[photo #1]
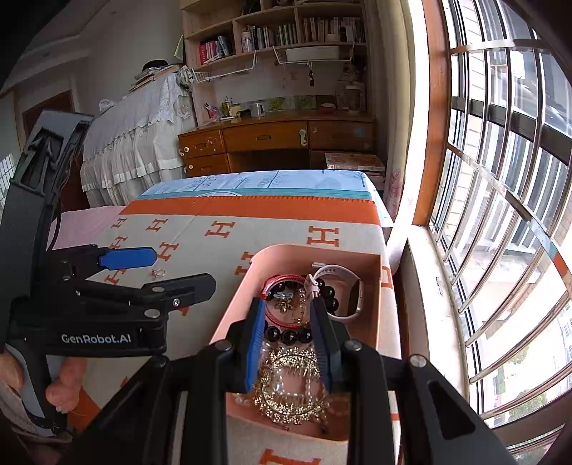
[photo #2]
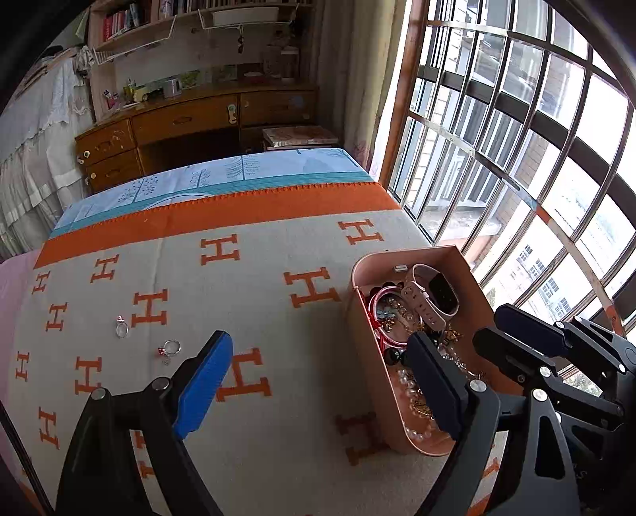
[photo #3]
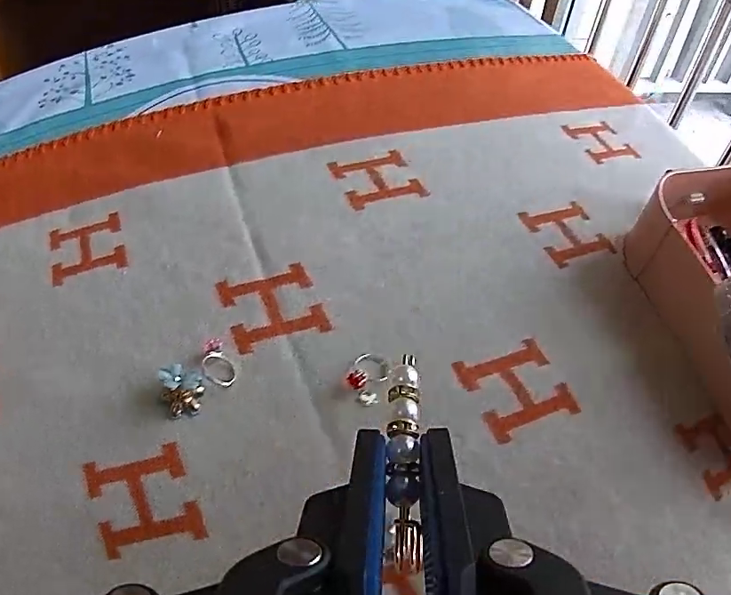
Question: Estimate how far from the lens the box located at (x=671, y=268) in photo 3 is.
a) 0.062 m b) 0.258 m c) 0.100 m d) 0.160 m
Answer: b

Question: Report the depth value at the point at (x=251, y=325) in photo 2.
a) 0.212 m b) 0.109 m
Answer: a

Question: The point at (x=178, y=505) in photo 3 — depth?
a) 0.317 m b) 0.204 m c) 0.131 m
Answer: b

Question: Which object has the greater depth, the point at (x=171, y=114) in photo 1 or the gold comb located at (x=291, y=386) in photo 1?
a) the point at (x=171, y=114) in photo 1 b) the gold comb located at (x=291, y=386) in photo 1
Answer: a

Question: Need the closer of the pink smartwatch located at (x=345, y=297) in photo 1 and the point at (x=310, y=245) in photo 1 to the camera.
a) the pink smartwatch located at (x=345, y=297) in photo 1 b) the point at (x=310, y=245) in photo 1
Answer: a

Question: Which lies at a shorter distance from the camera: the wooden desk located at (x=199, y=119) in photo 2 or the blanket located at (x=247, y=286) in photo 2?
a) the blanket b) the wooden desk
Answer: a

